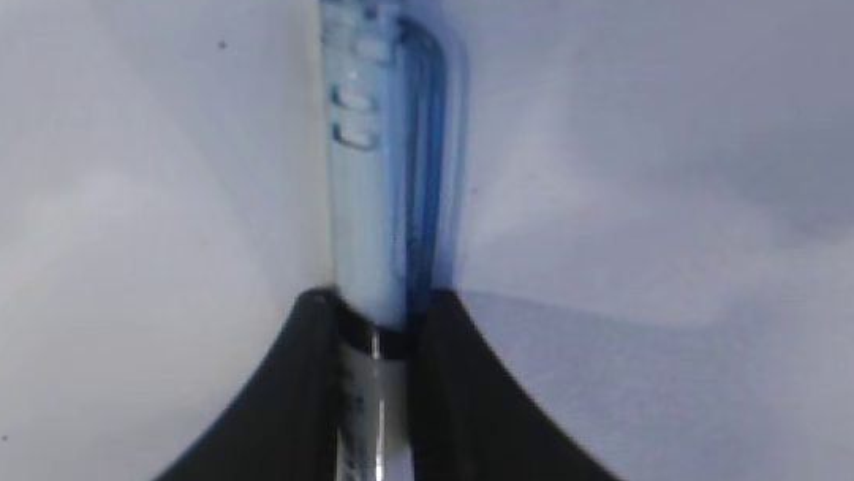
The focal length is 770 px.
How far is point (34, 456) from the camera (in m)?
0.134
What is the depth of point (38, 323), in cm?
12.3
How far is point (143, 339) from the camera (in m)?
0.123
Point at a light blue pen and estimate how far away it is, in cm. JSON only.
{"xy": [381, 59], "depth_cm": 9.4}
